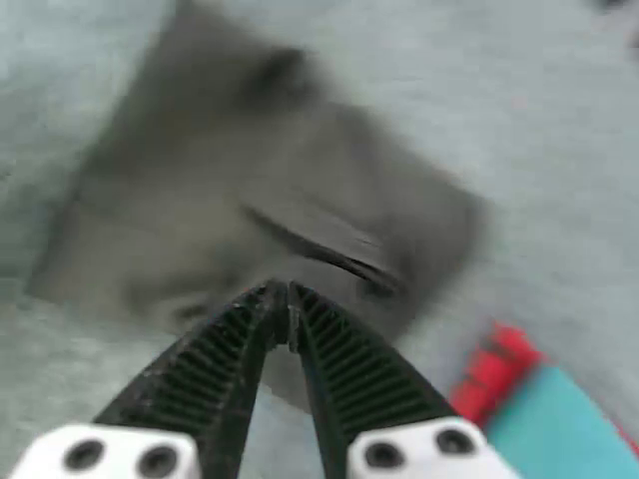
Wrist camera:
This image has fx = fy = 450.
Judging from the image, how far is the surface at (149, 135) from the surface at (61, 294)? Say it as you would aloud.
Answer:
nine centimetres
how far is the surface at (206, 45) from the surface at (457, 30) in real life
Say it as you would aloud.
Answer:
fourteen centimetres
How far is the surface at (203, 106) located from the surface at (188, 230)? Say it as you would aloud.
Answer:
six centimetres
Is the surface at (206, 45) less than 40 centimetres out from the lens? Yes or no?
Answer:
yes
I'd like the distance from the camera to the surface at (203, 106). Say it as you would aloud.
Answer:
twenty-three centimetres
